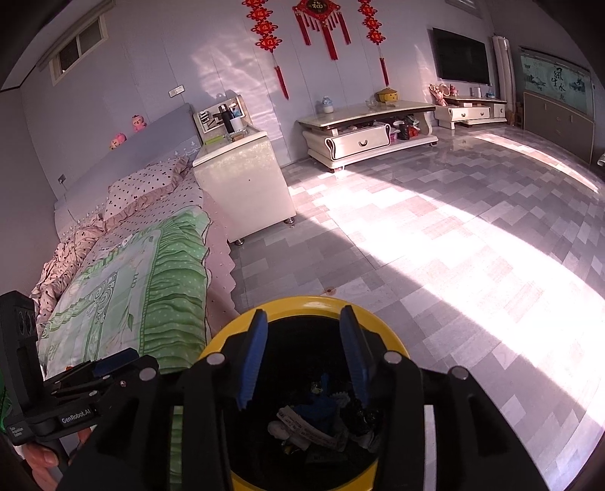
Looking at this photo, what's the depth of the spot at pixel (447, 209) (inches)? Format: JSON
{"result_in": 46.4}
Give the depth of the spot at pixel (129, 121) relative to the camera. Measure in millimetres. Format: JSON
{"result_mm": 1527}
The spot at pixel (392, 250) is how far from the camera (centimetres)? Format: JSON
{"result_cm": 106.5}
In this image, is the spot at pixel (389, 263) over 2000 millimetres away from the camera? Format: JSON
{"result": false}
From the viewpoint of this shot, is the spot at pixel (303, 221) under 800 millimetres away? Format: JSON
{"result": false}
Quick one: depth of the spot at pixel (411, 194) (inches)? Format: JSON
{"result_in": 54.1}
